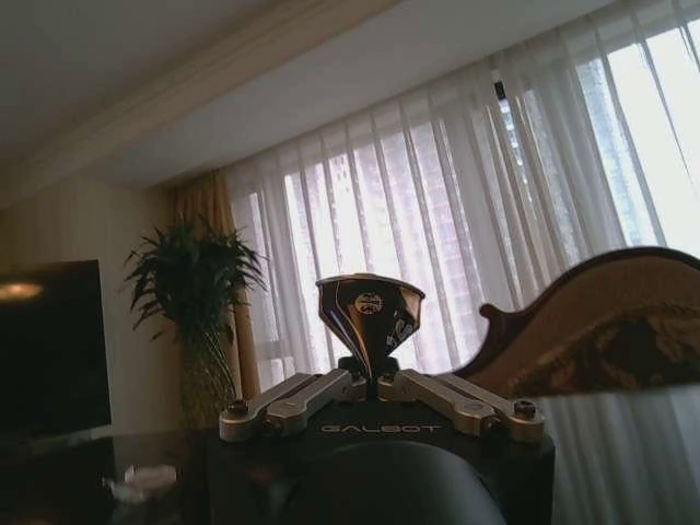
In the real scene, pixel (x=255, y=294) and pixel (x=429, y=191) are separated by 4.6 feet, point to point.
In the real scene, pixel (x=544, y=54) and pixel (x=271, y=140) are separated by 5.5 feet, point to point.
In the real scene, pixel (x=342, y=195) and pixel (x=486, y=131) are separated by 3.1 feet, point to point.
In this image, the depth of pixel (x=429, y=191) is roughly 8.4 feet.
Pixel (x=342, y=195) lies at roughly 9.2 feet from the camera.
Pixel (x=544, y=54) lies at roughly 7.7 feet from the camera.
In camera coordinates, pixel (x=486, y=131) has a depth of 8.0 feet.
